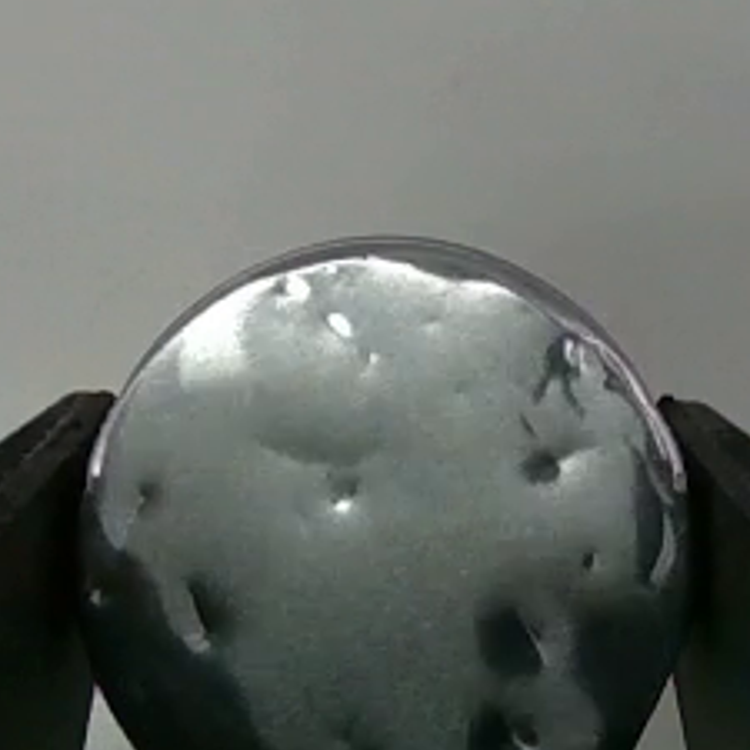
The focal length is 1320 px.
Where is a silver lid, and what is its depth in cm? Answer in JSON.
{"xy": [388, 528], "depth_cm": 11.6}
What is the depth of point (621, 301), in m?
0.474
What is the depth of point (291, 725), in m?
0.116
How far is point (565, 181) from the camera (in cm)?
49.0
